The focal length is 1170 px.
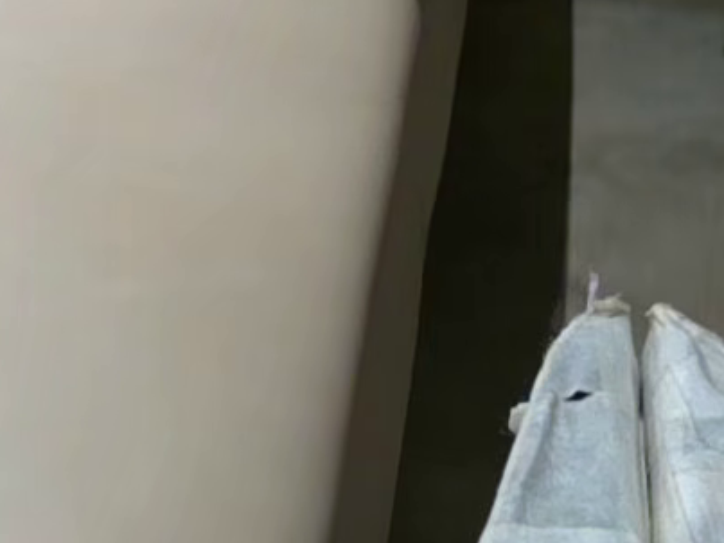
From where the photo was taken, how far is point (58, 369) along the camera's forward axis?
439mm

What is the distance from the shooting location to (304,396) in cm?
43.7

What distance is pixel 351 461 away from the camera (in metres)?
0.443

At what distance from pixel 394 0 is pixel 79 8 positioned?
0.552ft

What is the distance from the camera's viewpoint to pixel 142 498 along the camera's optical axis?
0.395 meters

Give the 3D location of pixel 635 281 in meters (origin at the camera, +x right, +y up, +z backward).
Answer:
(0.265, -0.011, -1.109)

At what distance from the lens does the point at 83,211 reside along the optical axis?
51.2 cm

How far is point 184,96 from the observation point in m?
0.583

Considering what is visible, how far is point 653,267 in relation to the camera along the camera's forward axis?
113.4cm

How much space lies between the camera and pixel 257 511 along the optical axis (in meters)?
0.395

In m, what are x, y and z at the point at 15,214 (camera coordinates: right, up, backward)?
(-0.140, 0.021, -0.509)

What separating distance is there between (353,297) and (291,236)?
39 mm

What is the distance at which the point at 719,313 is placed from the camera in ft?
3.484

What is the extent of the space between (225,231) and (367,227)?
62mm

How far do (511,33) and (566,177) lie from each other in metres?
0.296

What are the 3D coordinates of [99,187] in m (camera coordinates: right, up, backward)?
(-0.109, 0.033, -0.523)

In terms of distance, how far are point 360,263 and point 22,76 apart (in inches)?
8.08
